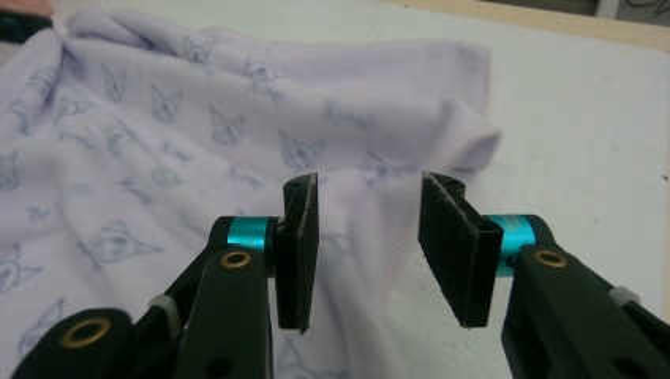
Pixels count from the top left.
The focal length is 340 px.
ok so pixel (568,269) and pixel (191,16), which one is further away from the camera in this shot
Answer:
Pixel (191,16)
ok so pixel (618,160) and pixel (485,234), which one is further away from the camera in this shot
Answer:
Pixel (618,160)
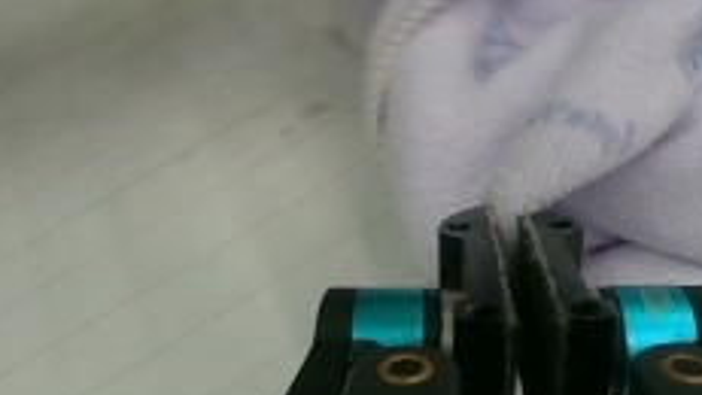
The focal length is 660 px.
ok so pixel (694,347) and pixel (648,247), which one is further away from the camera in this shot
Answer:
Pixel (648,247)
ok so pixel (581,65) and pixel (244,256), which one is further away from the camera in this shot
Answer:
Pixel (244,256)
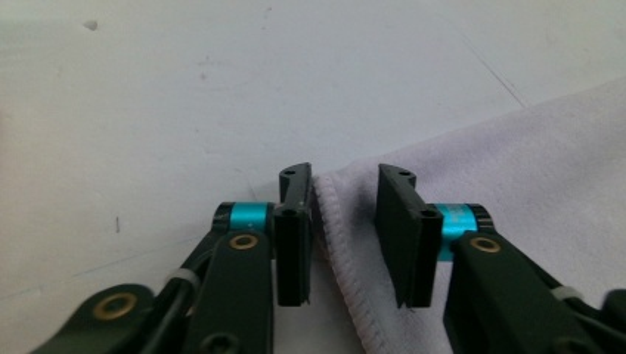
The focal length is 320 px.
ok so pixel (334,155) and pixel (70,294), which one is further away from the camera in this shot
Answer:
Pixel (334,155)
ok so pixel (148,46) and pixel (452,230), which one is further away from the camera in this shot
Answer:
Pixel (148,46)
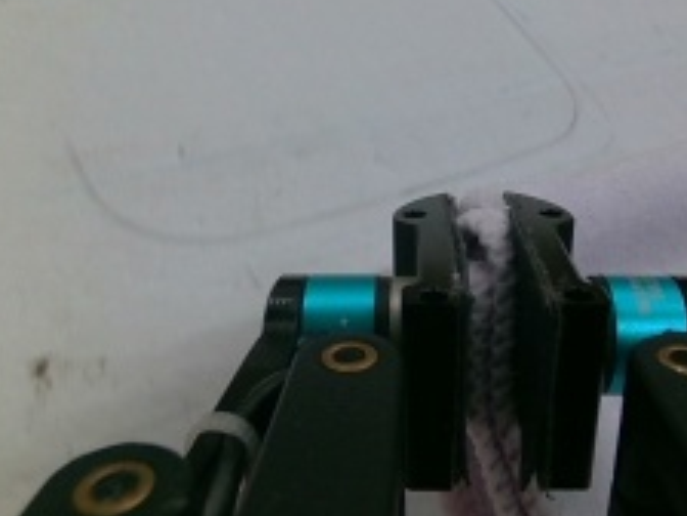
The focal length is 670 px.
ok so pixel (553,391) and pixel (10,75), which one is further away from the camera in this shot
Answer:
Pixel (10,75)
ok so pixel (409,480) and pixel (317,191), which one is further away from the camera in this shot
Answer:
Pixel (317,191)
